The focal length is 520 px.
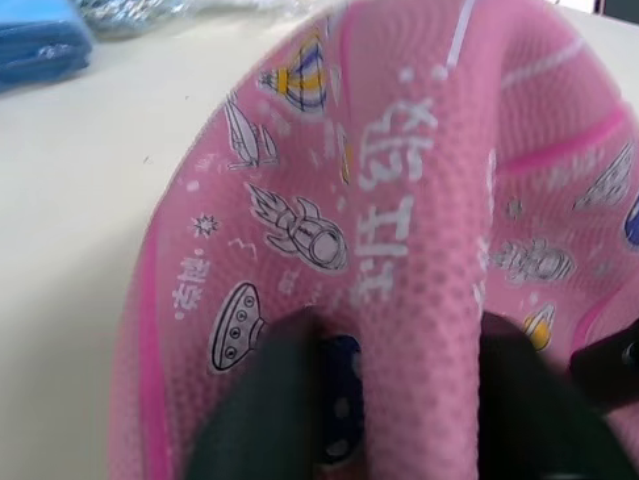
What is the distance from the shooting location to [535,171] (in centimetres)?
11.0

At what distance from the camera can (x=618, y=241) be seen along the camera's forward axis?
5.20 inches

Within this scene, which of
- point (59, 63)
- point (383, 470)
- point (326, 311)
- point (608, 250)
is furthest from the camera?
point (59, 63)

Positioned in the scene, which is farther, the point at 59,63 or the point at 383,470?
the point at 59,63

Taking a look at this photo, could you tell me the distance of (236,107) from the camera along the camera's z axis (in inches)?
4.73

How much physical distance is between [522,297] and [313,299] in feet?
0.191

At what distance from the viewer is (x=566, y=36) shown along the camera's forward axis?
10.2 centimetres

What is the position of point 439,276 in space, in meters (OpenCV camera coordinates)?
(0.014, 0.004, 0.060)

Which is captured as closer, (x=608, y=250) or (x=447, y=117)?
(x=447, y=117)

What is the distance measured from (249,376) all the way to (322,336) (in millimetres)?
20

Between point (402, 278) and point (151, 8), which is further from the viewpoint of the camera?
point (151, 8)

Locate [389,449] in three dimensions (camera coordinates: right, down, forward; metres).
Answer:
(0.008, 0.024, 0.058)

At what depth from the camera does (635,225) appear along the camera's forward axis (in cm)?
13.0

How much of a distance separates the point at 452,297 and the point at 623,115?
0.081 metres

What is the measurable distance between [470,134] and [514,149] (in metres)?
0.042

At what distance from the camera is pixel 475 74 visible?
7.3 centimetres

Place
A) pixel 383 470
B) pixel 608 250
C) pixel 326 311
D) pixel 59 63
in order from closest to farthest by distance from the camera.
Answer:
pixel 383 470 → pixel 326 311 → pixel 608 250 → pixel 59 63

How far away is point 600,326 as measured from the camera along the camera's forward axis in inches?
5.36

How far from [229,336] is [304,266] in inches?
0.82

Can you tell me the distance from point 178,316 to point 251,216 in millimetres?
27

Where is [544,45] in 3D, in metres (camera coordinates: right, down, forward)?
(0.042, -0.036, 0.098)

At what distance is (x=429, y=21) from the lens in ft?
0.254

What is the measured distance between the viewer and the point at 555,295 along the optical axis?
0.133m
